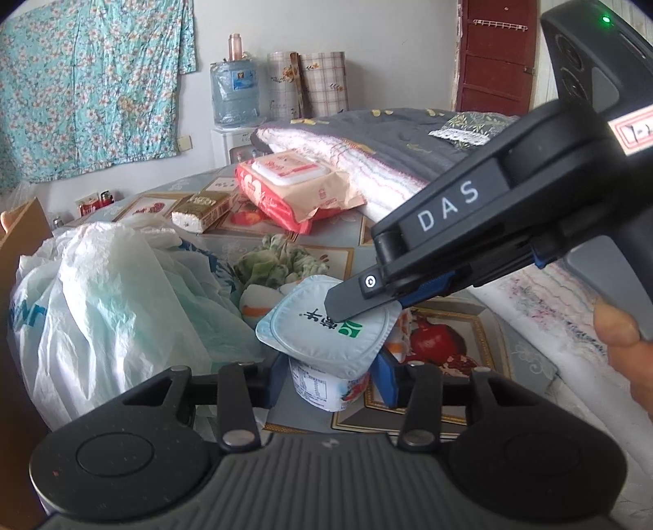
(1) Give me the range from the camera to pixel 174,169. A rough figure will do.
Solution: Roughly 1597 millimeters.
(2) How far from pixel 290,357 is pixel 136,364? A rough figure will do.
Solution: About 76 millimeters.
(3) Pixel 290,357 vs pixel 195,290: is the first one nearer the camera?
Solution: yep
